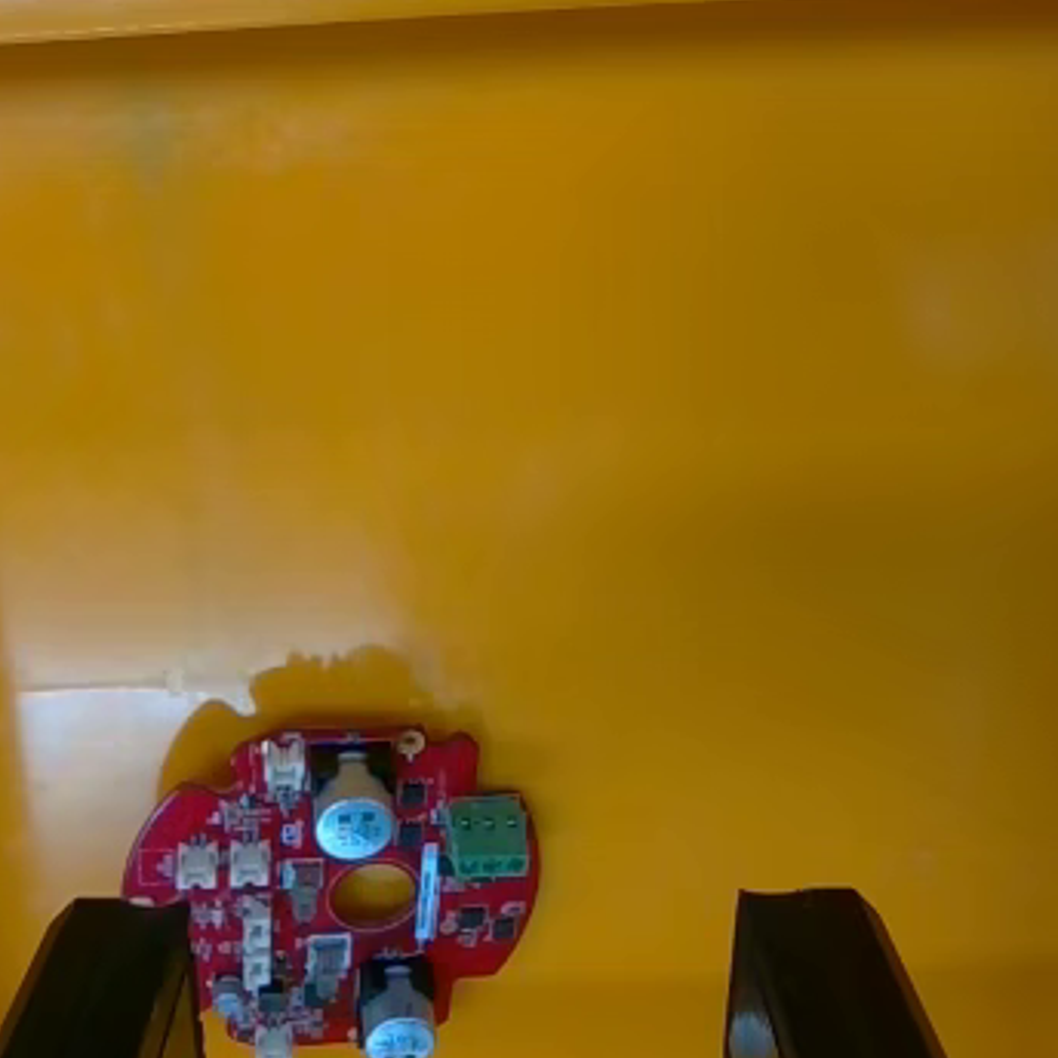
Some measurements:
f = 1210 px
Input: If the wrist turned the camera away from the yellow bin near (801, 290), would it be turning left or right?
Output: Left
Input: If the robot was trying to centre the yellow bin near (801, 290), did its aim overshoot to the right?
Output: No
